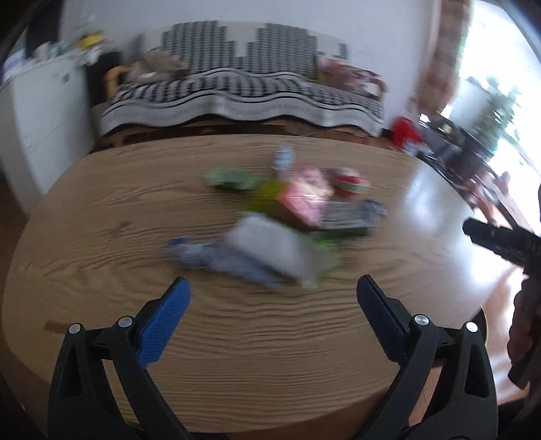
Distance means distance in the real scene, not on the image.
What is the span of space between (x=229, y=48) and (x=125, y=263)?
5.052ft

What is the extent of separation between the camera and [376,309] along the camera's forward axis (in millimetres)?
81

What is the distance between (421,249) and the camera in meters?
0.295

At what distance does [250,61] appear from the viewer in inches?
45.83

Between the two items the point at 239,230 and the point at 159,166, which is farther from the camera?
the point at 159,166

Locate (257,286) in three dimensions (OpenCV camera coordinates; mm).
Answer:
(-16, 75, 224)

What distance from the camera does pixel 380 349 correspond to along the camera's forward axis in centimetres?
17.9

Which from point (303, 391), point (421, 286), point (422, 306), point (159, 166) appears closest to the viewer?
point (303, 391)

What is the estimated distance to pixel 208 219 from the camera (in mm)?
285

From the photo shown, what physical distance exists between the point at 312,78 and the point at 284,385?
1.731 meters

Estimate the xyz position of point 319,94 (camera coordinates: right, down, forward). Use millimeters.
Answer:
(265, -687, 981)

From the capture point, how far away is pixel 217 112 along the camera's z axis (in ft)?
2.982

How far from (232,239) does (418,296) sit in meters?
0.268

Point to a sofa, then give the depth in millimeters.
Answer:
(243, 88), 895 millimeters

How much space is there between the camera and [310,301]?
21.9 centimetres

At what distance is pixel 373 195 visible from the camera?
383 mm

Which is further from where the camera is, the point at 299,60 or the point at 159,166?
the point at 299,60

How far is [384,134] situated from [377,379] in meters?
2.615
